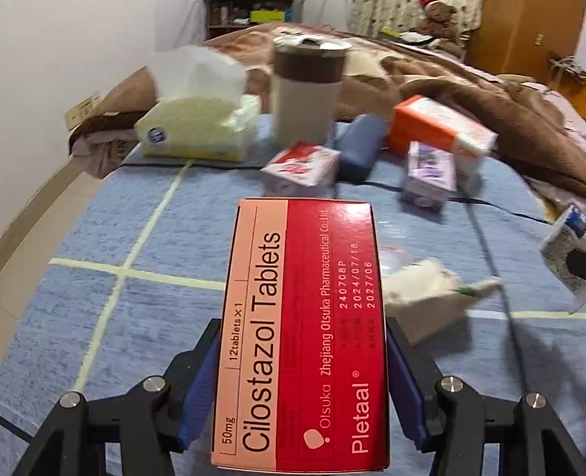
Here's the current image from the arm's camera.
Work out how far pixel x=545, y=219 is from the camera's viewpoint.
Options: 47.1 cm | 31.6 cm
Answer:
31.6 cm
Report the depth value at pixel x=181, y=347.
Options: 10.3 cm | 18.1 cm
Answer:
18.1 cm
I'm trying to figure out if pixel x=267, y=156 or pixel x=191, y=234 is closer to the camera. Which?
Options: pixel x=191, y=234 | pixel x=267, y=156
Answer:
pixel x=191, y=234
In terms of distance to the camera, which is greater: pixel x=374, y=345 or pixel x=123, y=60?
Options: pixel x=374, y=345 | pixel x=123, y=60
Answer:
pixel x=123, y=60
How far from the camera would you say pixel x=281, y=433 is?
Options: 8.1 cm | 4.1 cm
Answer:
8.1 cm
Tell me the distance between pixel x=267, y=156 and pixel x=281, y=433.
Options: 61.7 cm | 15.3 cm | 30.7 cm
Answer:
30.7 cm
How far is pixel x=374, y=345 away from pixel x=181, y=347?
Options: 27.8 cm | 13.6 cm
Answer:
13.6 cm
Say how far pixel x=191, y=234 is from pixel x=545, y=219.
Options: 44.0 cm | 25.6 cm
Answer:
44.0 cm
